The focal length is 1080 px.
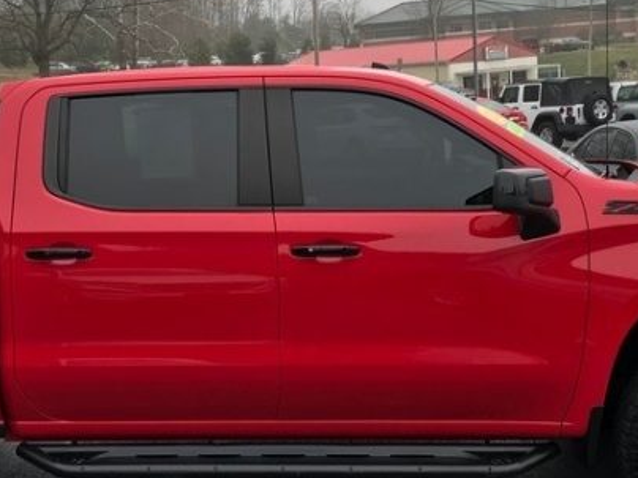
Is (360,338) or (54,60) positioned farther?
(54,60)

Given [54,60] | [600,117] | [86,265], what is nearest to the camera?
[86,265]

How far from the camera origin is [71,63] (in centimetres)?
5972

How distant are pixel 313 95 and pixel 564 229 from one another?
109cm

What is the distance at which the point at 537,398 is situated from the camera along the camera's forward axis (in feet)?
13.8

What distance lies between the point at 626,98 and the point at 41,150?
3358 cm

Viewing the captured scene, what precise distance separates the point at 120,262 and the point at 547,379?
1.68 m

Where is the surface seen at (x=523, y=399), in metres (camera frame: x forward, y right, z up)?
(4.20, 0.78, -0.62)

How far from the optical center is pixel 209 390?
4141mm

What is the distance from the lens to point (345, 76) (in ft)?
14.2

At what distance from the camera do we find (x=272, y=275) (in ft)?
13.4

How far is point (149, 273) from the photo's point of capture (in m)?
4.05

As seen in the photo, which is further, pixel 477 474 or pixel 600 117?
pixel 600 117

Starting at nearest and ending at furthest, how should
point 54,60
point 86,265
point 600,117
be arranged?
point 86,265
point 600,117
point 54,60

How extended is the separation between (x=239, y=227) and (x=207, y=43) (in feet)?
215

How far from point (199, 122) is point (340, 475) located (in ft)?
4.84

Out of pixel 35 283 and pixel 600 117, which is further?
pixel 600 117

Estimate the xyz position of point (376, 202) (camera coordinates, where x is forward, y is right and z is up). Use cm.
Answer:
(416, 22, 14)

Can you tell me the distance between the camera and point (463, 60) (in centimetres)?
7339

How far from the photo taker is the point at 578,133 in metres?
31.4

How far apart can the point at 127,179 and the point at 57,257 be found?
16.5 inches

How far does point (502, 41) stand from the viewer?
8000 cm

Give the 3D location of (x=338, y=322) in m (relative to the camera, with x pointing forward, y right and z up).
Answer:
(4.10, 0.07, -0.32)
